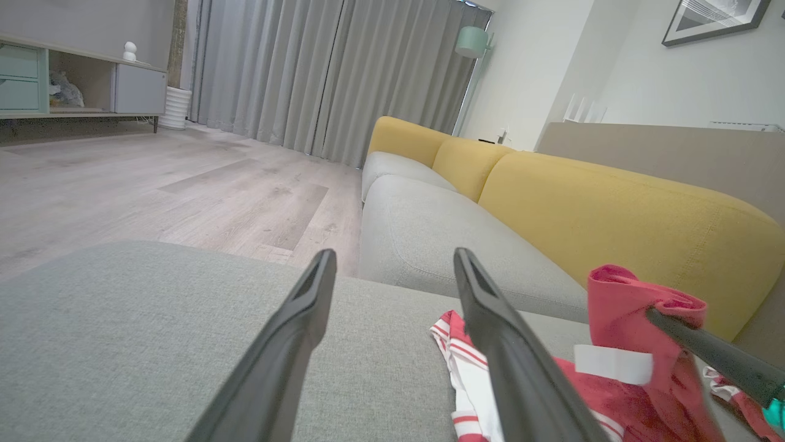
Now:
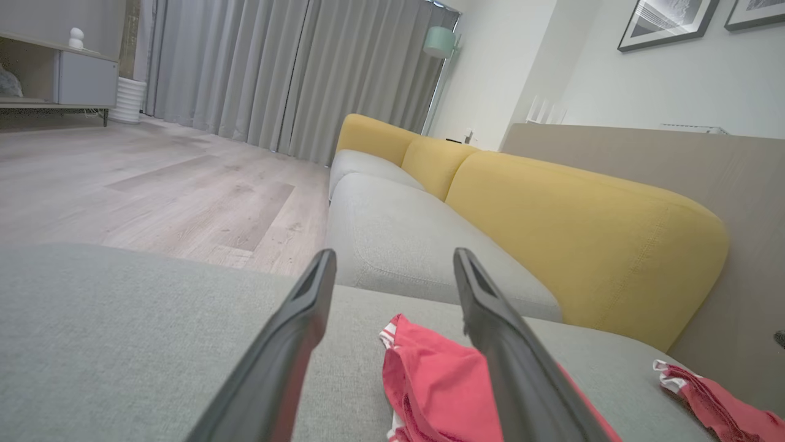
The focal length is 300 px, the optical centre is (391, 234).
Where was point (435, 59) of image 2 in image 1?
[467, 59]
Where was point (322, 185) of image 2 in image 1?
[355, 186]
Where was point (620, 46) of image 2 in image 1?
[665, 41]
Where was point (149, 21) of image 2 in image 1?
[193, 33]
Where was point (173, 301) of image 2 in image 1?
[243, 294]
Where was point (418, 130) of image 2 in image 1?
[449, 131]
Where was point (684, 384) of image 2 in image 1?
[737, 392]
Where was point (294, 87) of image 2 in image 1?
[327, 92]
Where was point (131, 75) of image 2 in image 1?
[178, 84]
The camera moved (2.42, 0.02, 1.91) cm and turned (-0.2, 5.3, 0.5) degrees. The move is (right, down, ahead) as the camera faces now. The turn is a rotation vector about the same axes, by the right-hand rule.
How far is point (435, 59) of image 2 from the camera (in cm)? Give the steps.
Same point in image 1: (467, 59)
Lens distortion: small
Without the rotation = (467, 59) rotated by (0.2, -5.3, -0.5) degrees = (437, 60)
Parallax in x = 437 − 435 = 2 px, too small to triangulate
Estimated depth ≈ 337.1 cm
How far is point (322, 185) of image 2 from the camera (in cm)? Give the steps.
Same point in image 1: (355, 186)
Lens distortion: small
Without the rotation = (355, 186) rotated by (0.2, -5.3, -0.5) degrees = (326, 185)
Parallax in x = 326 − 322 = 4 px, too small to triangulate
Estimated depth ≈ 256.4 cm
